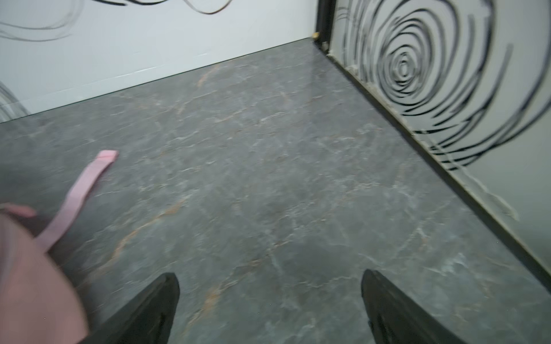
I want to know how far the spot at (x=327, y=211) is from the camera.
About 19.7 cm from the camera.

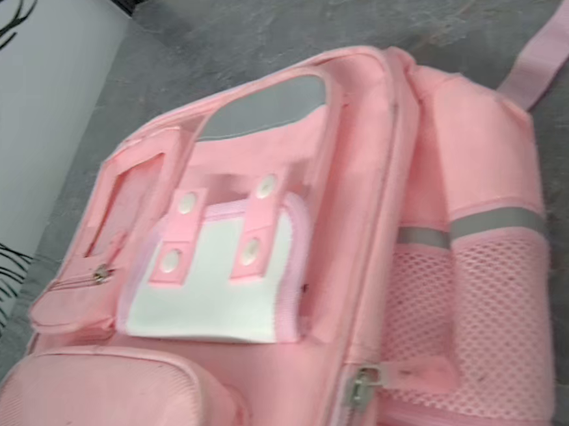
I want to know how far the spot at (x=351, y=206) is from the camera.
About 20.8 cm from the camera.

